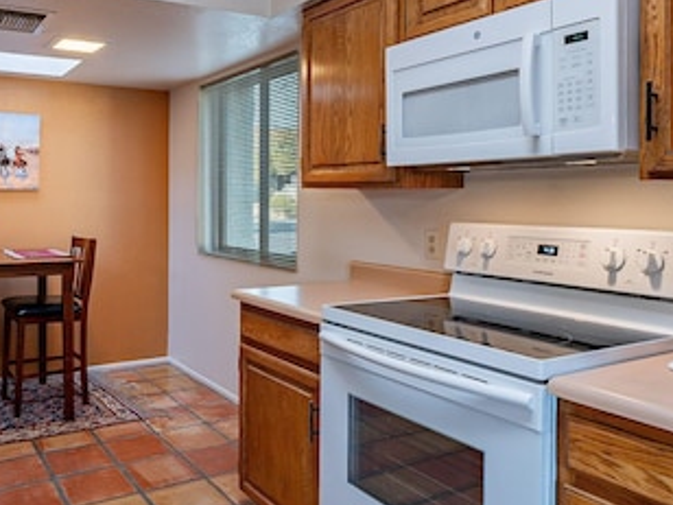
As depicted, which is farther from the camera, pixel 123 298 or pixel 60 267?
pixel 123 298

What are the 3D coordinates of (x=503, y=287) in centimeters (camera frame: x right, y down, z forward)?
(53, 11, 227)

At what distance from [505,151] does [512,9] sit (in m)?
0.40

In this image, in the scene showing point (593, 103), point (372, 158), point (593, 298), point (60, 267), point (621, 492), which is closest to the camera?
point (621, 492)

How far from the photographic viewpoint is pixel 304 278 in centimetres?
338

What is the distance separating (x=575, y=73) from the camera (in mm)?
1723

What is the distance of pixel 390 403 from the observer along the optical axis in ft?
6.30

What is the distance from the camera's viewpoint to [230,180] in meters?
4.07

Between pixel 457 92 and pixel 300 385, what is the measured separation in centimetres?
112

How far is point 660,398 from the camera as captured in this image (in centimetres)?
138

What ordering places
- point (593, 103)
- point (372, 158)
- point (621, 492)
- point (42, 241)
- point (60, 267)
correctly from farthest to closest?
point (42, 241) → point (60, 267) → point (372, 158) → point (593, 103) → point (621, 492)

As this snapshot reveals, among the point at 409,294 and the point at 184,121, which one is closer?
the point at 409,294

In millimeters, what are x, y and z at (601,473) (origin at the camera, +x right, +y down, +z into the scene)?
(518, 439, 1462)

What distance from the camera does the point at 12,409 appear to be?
143 inches

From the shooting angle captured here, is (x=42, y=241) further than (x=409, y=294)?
Yes

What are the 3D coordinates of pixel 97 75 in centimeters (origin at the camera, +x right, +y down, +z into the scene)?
(-157, -116, 397)

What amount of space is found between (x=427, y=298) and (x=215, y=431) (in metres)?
1.64

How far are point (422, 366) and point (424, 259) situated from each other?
3.10ft

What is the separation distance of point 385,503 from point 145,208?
3236 mm

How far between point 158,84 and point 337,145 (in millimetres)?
2300

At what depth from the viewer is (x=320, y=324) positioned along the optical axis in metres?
2.17

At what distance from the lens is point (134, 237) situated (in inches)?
181

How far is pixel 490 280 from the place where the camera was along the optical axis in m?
2.32
